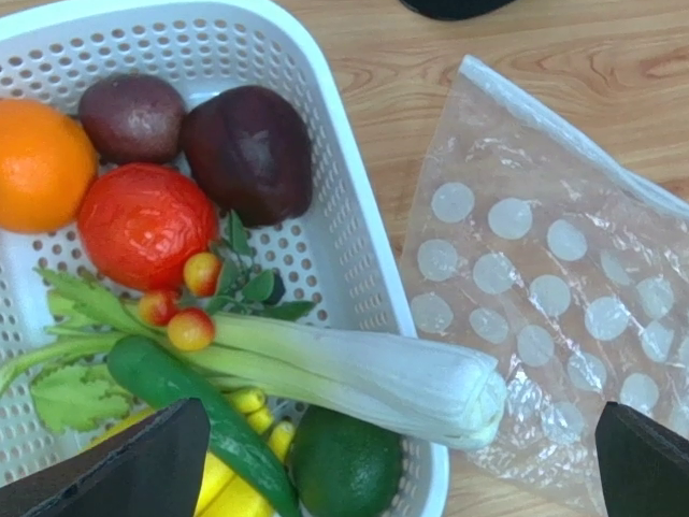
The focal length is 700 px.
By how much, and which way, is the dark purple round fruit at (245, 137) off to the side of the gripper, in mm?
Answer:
92 mm left.
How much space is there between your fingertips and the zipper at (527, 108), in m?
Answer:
Around 0.400 m.
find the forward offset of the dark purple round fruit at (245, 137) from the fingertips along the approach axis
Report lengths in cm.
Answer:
Around 25.6 cm.
